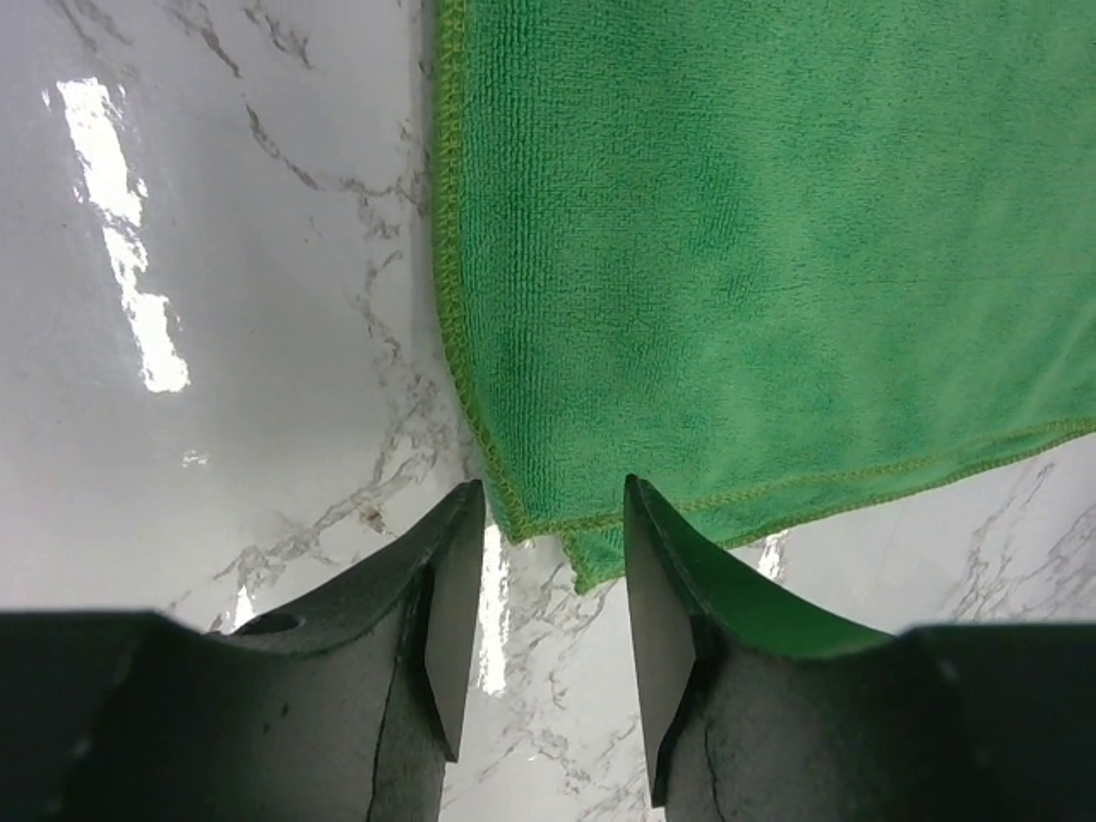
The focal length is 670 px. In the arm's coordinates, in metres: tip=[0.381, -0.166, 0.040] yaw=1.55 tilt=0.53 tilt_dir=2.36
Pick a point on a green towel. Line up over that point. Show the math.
Green towel: at (766, 247)
Where the gripper would land: (518, 448)
Offset right in the image ≈ 0.065 m
Offset up in the image ≈ 0.044 m
Image right, in the arm's axes = (cos(yaw), sin(yaw)) = (cos(1.55), sin(1.55)) = (0.021, 1.000)
Image up, in the arm's axes = (-sin(yaw), cos(yaw)) = (-1.000, 0.021)
Move = offset right × image right + offset up × image up = 0.065 × (0.021, 1.000) + 0.044 × (-1.000, 0.021) = (-0.043, 0.066) m
Target = tip + move = (0.381, -0.166) + (-0.043, 0.066) = (0.338, -0.100) m
Length of the move = √((-0.043)² + 0.066²) = 0.079 m
Lined up already (within 0.02 m)? 0.079 ≥ 0.02, so no
